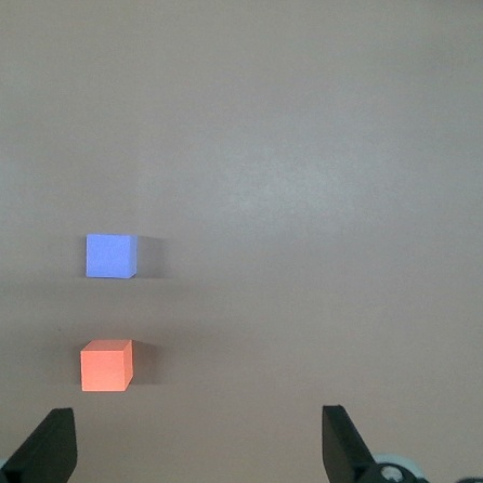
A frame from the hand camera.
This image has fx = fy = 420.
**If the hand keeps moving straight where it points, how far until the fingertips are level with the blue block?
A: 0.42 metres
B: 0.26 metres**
A

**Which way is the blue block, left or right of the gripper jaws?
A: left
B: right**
A

